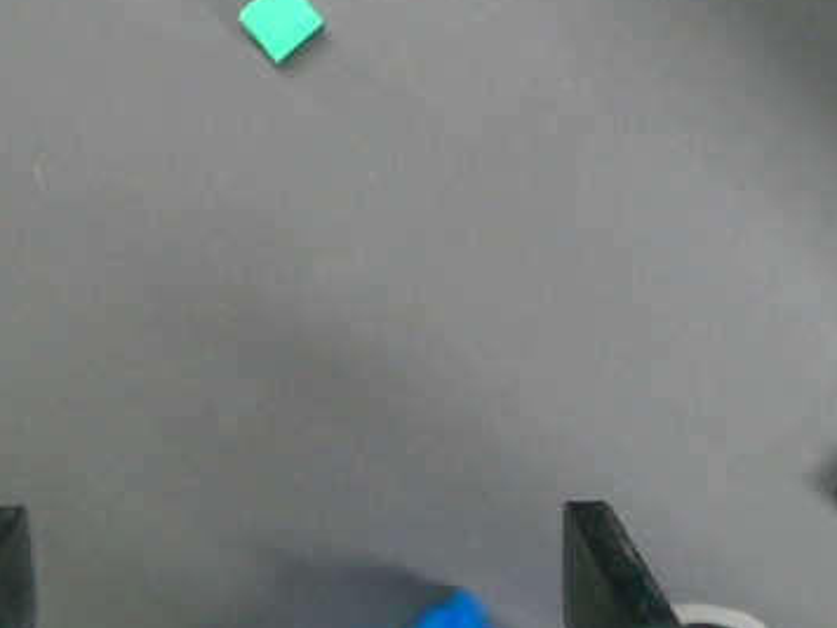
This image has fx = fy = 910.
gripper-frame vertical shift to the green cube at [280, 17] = Up: 15 cm
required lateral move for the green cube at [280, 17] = Left
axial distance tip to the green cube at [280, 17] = 39 cm
